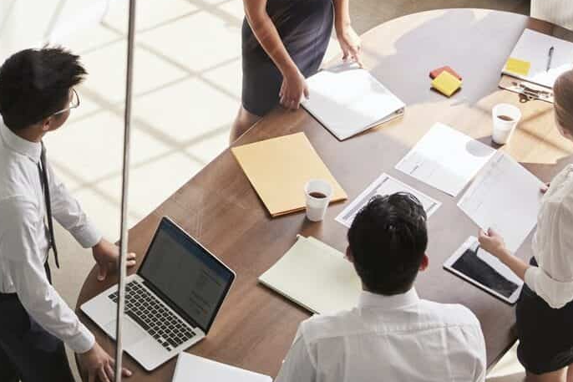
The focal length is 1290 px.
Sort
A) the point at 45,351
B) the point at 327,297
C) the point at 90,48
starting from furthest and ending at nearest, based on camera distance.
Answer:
the point at 327,297 → the point at 45,351 → the point at 90,48

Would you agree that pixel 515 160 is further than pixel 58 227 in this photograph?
Yes

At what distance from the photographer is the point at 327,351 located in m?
2.50

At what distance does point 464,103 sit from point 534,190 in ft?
1.11

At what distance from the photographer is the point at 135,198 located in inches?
84.1

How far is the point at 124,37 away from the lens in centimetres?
192

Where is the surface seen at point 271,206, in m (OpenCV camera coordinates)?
(-0.04, 0.04, 3.22)

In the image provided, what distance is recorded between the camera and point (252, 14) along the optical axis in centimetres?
273

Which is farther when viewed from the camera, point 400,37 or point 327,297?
point 400,37

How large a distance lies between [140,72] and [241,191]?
1086 millimetres

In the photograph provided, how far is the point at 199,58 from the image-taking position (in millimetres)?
2468

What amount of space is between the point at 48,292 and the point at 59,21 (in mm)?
520

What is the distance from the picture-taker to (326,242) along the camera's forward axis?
3.20 m

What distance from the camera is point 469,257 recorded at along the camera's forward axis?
3266 millimetres

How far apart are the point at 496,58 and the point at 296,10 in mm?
943

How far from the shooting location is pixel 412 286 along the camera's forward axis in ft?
8.26

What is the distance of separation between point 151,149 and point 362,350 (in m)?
0.56

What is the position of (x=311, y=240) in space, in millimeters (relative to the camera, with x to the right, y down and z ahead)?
(59, 120, 3195)

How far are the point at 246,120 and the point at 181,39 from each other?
0.70 meters

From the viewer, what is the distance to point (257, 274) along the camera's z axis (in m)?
3.09

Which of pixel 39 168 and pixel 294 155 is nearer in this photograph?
pixel 39 168

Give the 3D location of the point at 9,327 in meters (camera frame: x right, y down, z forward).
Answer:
(-0.50, 0.25, 2.33)

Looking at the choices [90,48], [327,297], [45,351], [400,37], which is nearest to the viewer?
[90,48]
